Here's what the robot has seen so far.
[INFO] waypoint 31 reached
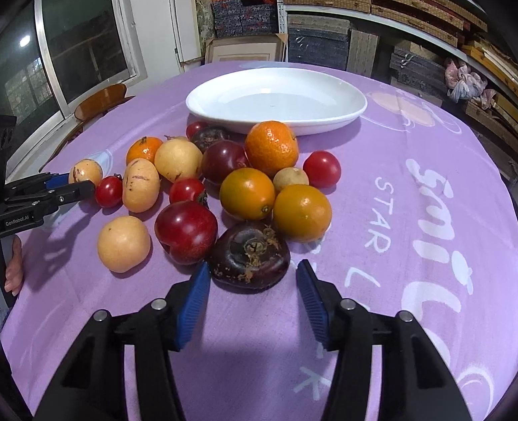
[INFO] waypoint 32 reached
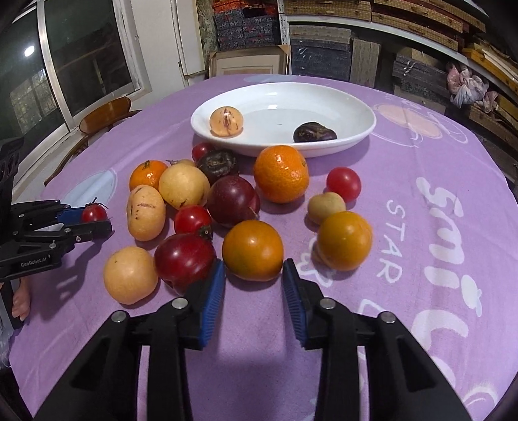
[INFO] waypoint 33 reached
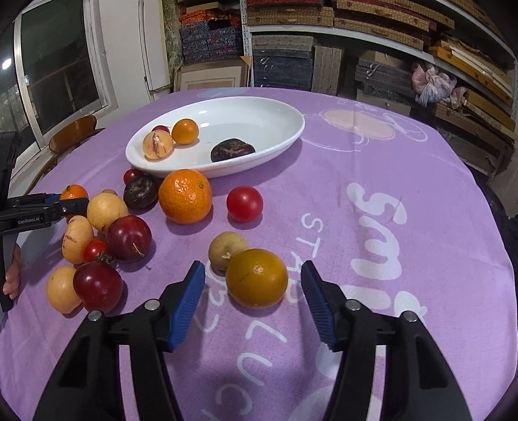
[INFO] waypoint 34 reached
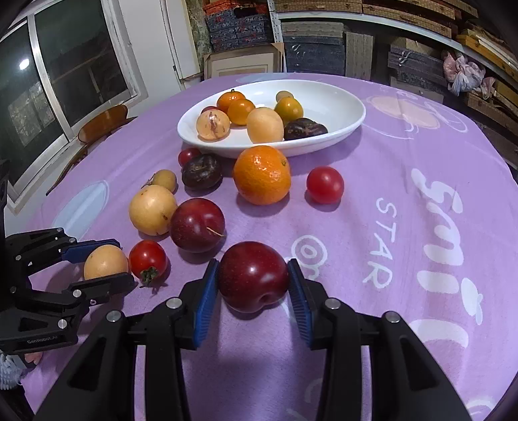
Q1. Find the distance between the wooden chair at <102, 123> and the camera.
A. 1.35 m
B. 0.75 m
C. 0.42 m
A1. B

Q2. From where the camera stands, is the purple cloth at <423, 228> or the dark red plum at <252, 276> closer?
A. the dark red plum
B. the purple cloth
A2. A

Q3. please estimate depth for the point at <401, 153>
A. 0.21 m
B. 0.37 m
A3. A

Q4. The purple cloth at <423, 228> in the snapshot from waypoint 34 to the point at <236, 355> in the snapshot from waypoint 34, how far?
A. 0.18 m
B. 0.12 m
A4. A

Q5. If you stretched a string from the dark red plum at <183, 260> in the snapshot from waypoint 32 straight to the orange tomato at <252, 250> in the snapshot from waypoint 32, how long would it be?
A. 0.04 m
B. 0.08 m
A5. A

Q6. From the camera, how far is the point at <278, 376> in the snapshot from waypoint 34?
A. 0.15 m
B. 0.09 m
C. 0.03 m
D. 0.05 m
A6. B

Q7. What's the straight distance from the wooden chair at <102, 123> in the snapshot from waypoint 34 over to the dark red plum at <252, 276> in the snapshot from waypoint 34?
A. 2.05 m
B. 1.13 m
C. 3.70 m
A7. B

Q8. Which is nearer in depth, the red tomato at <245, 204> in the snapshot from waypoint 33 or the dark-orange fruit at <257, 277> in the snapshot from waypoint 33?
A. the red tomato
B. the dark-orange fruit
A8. B

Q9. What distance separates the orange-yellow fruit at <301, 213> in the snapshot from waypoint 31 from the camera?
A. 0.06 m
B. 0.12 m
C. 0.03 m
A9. B

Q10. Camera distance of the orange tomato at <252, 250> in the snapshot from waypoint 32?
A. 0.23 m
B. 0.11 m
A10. B

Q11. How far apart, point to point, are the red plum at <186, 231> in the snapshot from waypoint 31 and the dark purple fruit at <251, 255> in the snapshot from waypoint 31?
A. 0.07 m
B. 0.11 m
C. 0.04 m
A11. C

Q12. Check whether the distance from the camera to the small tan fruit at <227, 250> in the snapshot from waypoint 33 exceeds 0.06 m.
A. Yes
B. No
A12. A

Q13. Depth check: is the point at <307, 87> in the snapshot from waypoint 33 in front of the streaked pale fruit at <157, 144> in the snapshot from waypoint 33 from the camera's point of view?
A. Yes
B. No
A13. B

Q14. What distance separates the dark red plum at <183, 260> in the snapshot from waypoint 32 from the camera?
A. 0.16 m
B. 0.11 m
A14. B

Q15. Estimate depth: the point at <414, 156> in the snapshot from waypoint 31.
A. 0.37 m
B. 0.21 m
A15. B

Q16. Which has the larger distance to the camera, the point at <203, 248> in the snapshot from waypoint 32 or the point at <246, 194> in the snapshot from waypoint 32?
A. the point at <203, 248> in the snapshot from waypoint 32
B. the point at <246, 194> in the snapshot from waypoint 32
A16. B

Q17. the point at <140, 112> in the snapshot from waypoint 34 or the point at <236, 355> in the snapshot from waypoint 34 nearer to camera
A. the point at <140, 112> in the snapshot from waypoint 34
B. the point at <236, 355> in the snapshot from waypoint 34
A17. B

